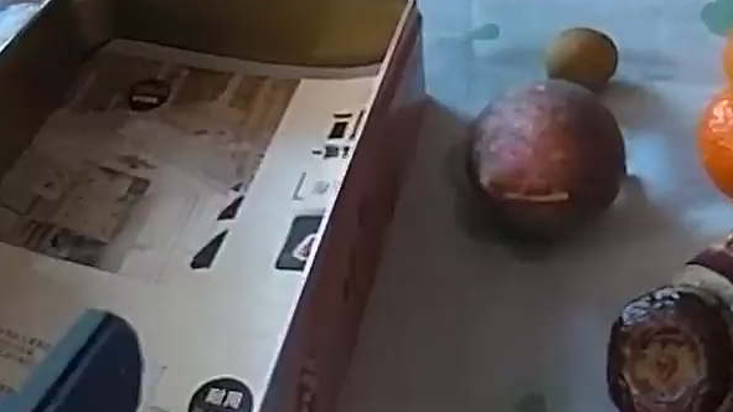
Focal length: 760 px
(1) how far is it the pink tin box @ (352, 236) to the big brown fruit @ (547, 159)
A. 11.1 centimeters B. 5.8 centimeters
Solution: B.
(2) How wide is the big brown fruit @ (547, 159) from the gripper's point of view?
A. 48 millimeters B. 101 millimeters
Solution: A.
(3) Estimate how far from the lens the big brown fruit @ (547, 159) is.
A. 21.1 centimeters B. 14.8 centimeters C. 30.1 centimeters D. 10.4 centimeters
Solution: A.
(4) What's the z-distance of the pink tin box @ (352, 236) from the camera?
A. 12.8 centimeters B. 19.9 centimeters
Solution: B.
